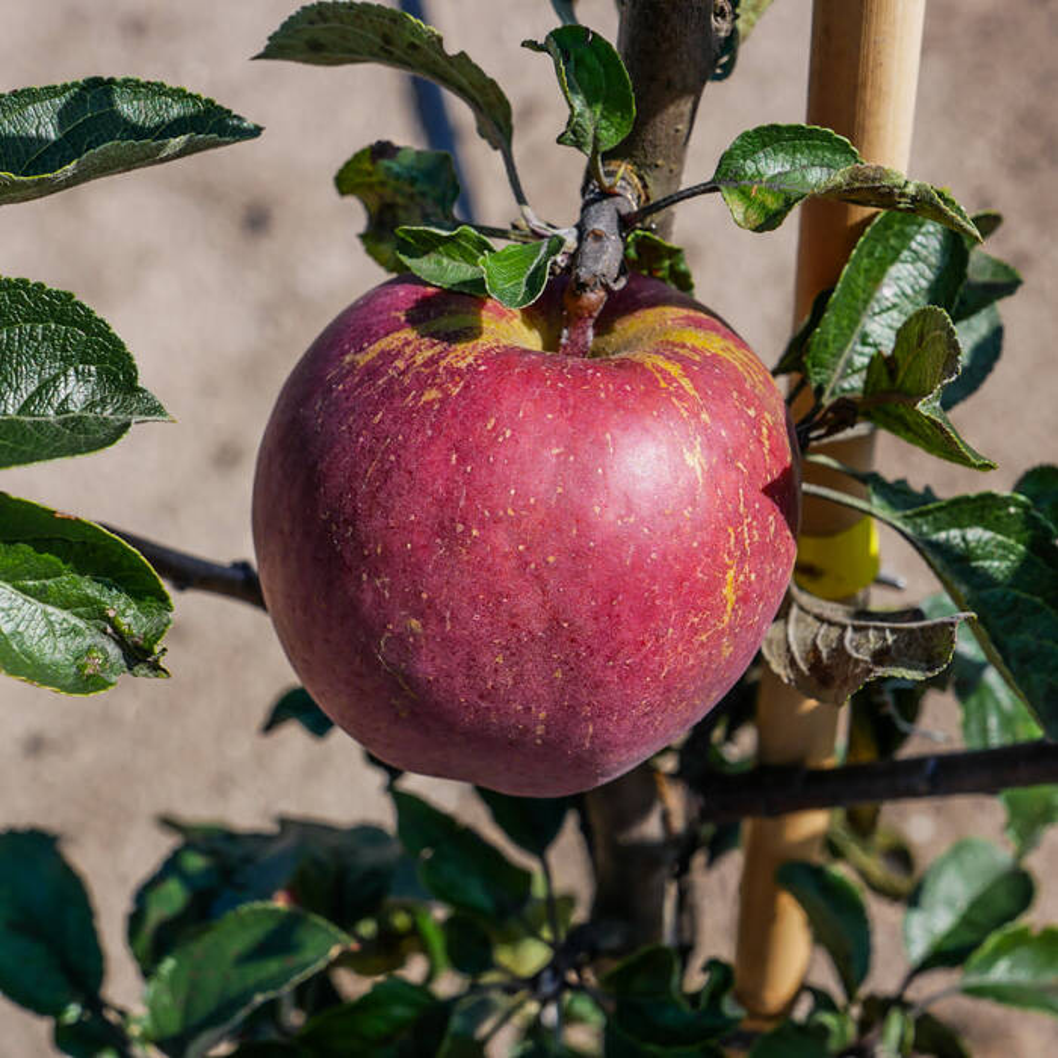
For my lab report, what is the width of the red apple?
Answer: 8.0 cm
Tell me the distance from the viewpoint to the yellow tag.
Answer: 35.2 cm
